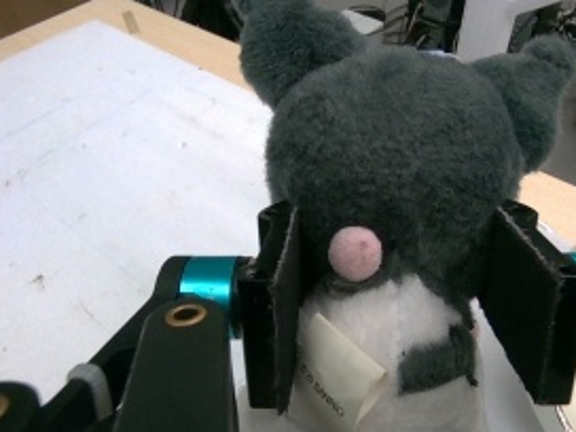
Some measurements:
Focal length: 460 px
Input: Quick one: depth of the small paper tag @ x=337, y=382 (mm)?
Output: 79 mm
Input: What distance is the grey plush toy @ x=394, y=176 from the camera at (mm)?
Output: 81 mm
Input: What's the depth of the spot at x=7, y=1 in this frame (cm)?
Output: 165 cm
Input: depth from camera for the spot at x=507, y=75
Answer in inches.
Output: 4 in
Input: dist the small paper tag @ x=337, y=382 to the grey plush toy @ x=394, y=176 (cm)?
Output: 4 cm
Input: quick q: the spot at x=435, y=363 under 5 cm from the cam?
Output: no
